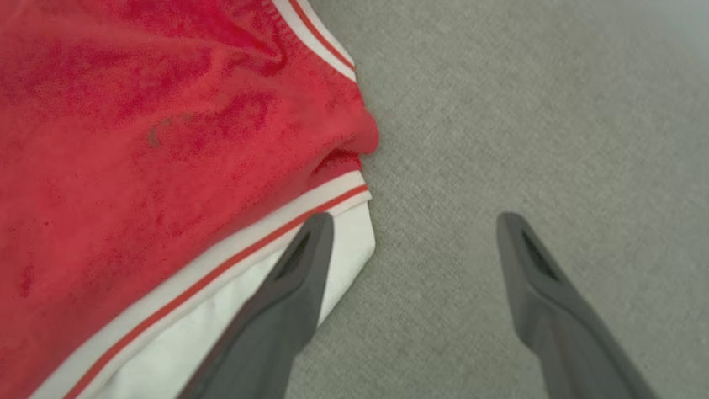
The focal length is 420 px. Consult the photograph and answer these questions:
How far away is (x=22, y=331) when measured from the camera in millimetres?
151

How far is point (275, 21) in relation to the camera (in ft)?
0.67

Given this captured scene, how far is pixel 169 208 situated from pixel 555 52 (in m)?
0.24

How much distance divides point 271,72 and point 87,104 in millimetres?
75

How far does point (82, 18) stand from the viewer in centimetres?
17.3

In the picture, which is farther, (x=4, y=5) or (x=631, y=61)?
(x=631, y=61)

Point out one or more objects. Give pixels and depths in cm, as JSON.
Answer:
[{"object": "white sleeve", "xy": [150, 377], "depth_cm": 16.7}]

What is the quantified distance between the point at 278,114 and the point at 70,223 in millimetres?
89

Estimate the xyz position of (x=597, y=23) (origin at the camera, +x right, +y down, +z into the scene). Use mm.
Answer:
(171, -125, 268)

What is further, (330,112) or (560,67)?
(560,67)

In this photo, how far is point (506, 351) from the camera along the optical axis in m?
0.21

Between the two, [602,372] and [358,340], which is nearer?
[602,372]

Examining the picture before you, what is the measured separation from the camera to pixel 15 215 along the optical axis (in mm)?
165

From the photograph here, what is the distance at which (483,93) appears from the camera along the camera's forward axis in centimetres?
23.7

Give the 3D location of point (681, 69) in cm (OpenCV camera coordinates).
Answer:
(24.5, -9.9, 27.5)

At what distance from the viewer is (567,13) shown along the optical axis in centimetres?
26.4

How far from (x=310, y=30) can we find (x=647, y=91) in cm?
23.1

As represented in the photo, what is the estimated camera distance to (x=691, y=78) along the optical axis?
0.28 metres
